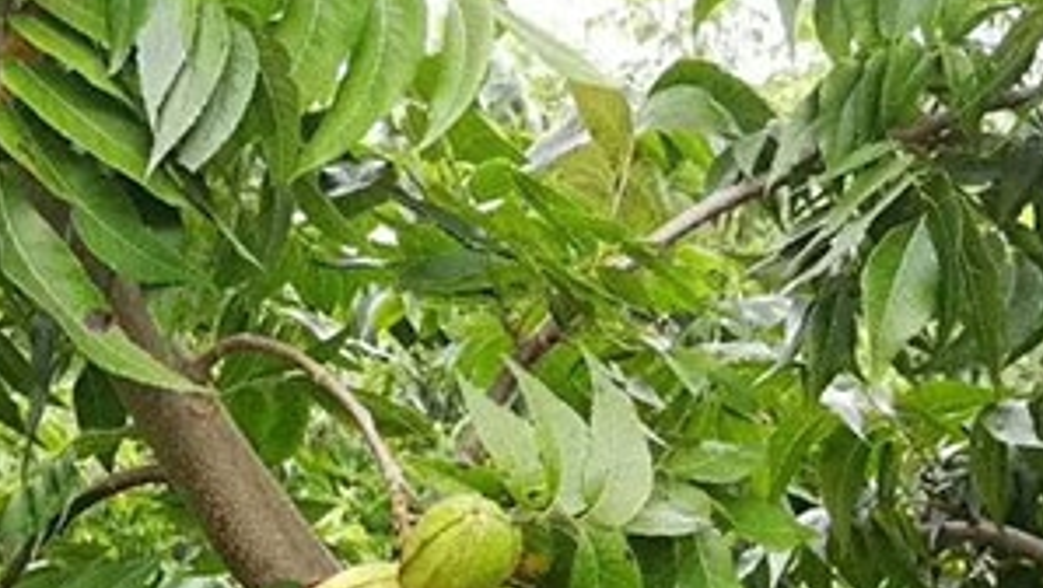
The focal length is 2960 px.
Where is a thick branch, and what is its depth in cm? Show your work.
Pixel: (215, 463)
Opposite edges: (103, 274), (295, 586)
Span in pixels = √((295 - 103)² + (586 - 274)²) = 366 px
True span ≈ 10.4 cm
Distance = focal length × true span / span in pixels = 2960 × 10.4 / 366 = 84.1 cm
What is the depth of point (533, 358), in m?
0.949
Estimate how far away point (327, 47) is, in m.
0.726
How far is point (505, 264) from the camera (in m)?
0.900
